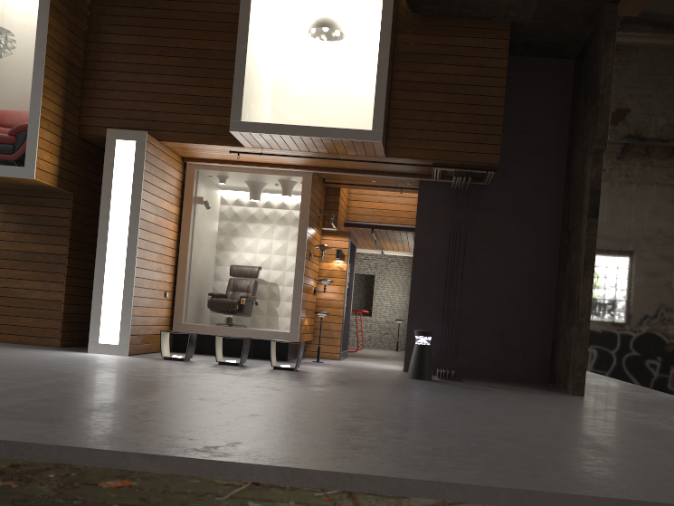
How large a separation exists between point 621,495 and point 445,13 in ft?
28.6

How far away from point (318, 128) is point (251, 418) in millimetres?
5660

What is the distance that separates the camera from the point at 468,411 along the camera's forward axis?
7253mm

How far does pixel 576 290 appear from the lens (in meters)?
10.6

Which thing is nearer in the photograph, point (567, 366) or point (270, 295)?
point (567, 366)

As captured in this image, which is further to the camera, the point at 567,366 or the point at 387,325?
the point at 387,325

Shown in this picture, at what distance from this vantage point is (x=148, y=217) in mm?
11517

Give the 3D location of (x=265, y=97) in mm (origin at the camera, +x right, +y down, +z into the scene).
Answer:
(-1042, -2274, 12040)

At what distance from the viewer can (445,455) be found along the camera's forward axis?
4.64m

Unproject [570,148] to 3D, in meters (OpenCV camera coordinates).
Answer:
(3.56, -1.59, 12.24)

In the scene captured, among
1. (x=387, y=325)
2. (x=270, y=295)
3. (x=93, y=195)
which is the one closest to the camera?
(x=93, y=195)

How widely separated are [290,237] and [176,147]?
10.1 ft

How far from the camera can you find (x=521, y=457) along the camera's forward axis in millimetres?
4786

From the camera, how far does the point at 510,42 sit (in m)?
12.1

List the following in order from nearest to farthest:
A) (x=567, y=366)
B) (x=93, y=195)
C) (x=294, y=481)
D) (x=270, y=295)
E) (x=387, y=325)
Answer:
(x=294, y=481), (x=567, y=366), (x=93, y=195), (x=270, y=295), (x=387, y=325)

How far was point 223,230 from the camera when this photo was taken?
572 inches

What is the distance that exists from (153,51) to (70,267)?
3.34 meters

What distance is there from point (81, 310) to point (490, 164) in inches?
254

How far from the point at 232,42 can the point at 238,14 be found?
392 millimetres

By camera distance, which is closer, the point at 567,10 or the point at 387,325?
the point at 567,10

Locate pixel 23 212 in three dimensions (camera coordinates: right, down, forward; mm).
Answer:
(-4521, -574, 11858)

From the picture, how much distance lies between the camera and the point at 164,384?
7.57 meters

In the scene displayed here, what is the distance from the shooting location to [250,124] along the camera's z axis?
419 inches
